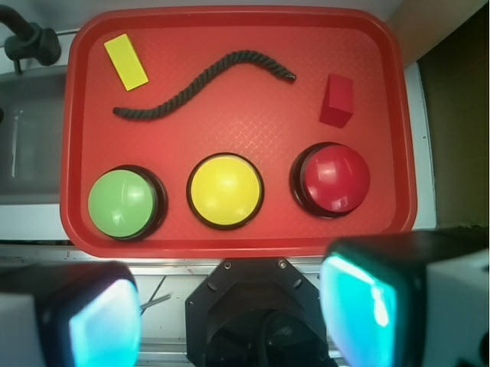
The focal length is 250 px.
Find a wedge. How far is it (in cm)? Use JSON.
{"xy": [125, 61], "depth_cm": 29.0}
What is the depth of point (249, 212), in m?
0.26
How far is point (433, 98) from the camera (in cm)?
30.2
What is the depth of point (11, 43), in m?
0.27
